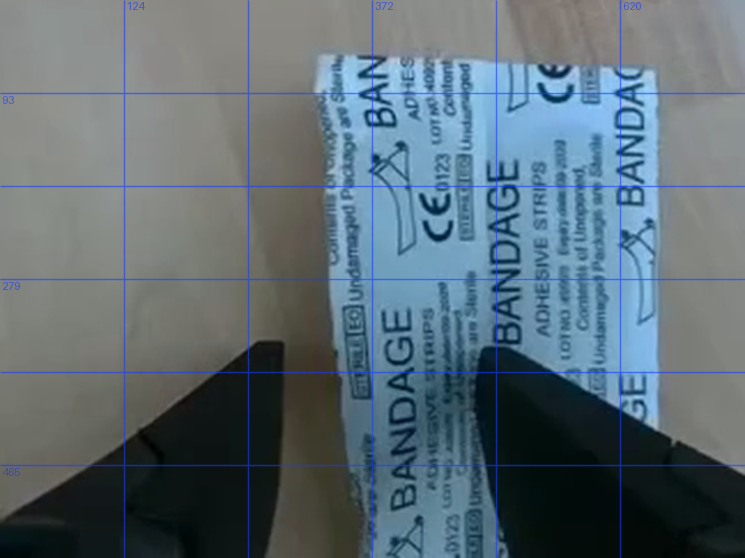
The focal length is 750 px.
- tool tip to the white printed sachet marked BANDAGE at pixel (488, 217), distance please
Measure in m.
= 0.028
